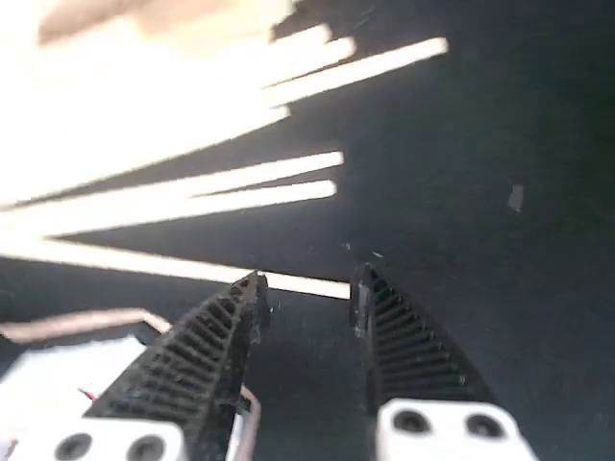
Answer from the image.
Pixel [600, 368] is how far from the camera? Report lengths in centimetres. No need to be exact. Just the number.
19
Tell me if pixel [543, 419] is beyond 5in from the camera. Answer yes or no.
Yes
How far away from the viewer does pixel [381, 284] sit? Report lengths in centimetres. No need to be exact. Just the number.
12
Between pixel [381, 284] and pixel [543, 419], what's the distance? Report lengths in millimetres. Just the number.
141
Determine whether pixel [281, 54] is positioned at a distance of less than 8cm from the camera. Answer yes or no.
No
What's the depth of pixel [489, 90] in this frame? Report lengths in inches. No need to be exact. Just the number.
5
